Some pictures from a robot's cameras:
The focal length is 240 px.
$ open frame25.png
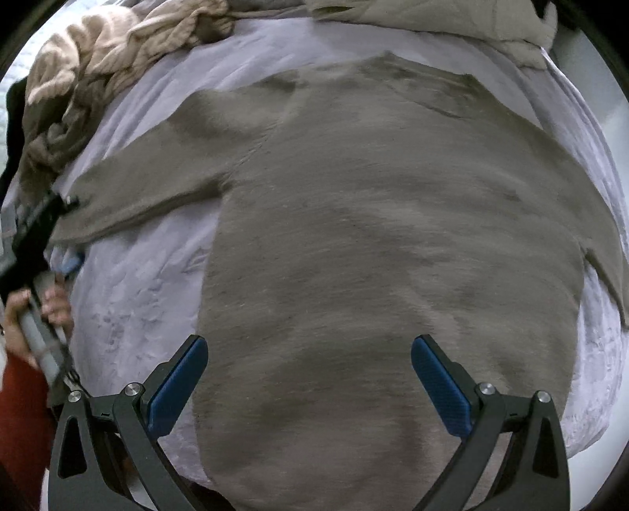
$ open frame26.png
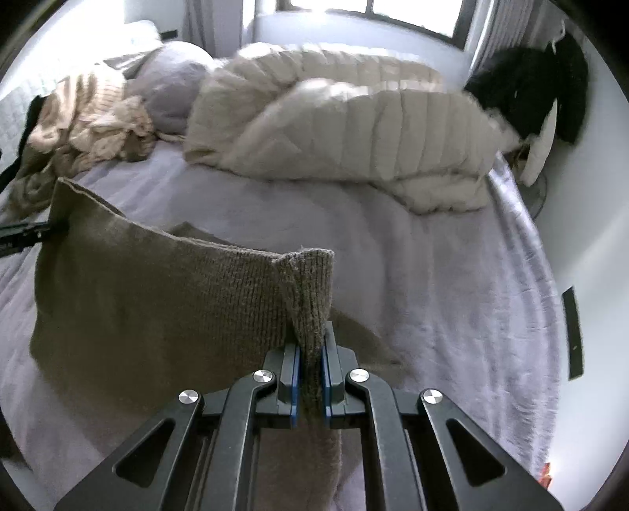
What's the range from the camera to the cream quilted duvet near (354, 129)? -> roughly 26.0 cm
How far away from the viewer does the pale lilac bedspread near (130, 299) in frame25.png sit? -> roughly 19.5 cm
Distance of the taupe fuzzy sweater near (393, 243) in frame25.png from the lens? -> roughly 17.1 cm
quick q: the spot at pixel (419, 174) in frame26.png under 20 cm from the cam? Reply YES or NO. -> NO
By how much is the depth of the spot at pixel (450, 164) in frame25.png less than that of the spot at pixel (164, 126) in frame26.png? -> 23.5 cm
